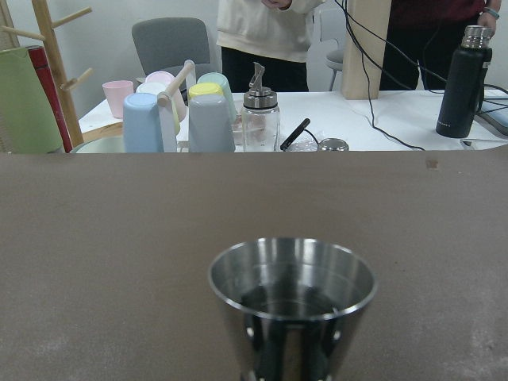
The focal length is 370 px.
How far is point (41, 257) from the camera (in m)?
0.328
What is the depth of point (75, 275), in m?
0.308
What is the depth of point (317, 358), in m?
0.178
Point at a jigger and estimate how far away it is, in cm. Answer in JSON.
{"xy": [295, 295], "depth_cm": 22.8}
